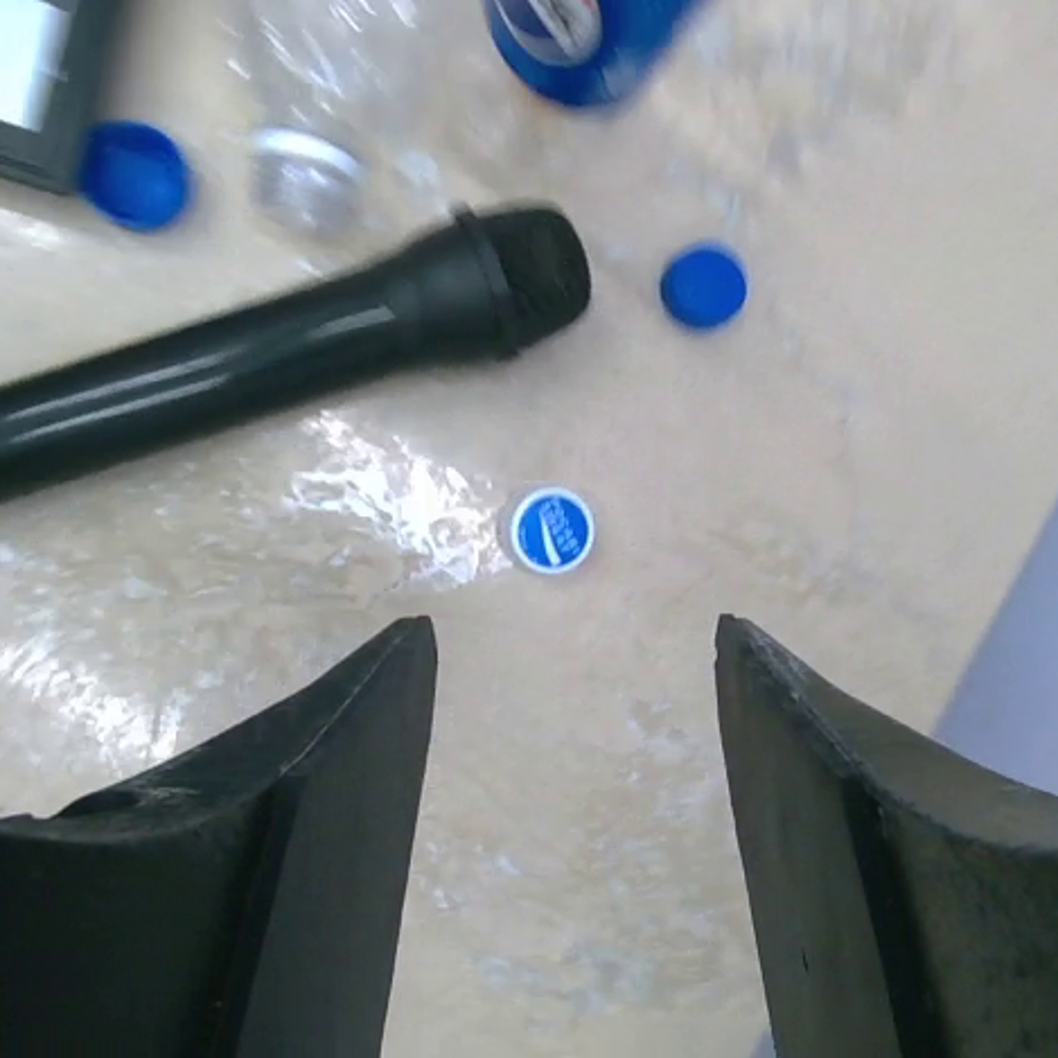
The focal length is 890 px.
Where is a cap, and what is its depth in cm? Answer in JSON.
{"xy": [136, 183], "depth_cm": 26.1}
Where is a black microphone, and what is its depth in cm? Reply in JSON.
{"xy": [497, 280], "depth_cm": 25.8}
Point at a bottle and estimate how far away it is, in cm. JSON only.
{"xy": [580, 37], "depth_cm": 20.8}
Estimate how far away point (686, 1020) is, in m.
0.336
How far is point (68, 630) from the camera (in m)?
0.272
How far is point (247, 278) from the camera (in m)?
0.283
